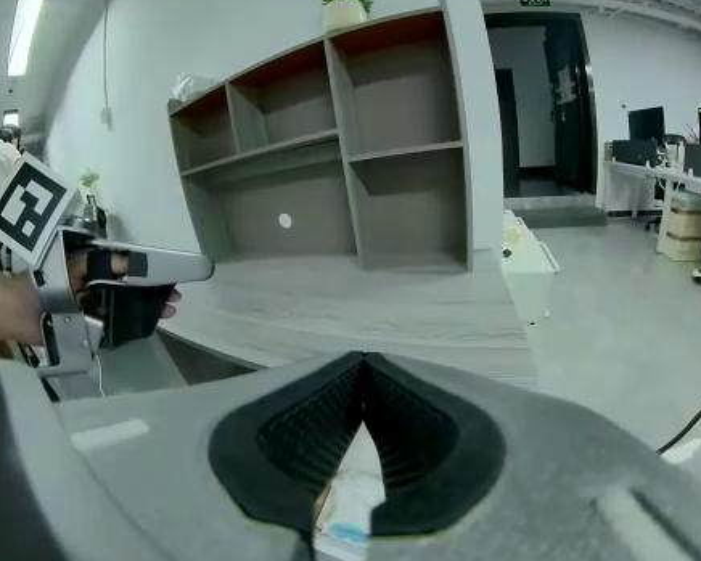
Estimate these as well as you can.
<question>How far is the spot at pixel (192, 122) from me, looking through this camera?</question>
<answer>67.1 centimetres</answer>
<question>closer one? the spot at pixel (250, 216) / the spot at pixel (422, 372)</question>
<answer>the spot at pixel (422, 372)</answer>
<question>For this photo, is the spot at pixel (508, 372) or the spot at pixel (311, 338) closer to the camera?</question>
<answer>the spot at pixel (508, 372)</answer>
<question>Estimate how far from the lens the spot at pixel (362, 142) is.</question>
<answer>54.6 centimetres</answer>
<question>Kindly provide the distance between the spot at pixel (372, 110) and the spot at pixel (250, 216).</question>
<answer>54.6 centimetres</answer>
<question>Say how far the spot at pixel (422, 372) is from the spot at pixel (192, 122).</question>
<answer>101.3 centimetres</answer>
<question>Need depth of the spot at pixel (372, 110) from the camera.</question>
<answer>50.5 centimetres</answer>
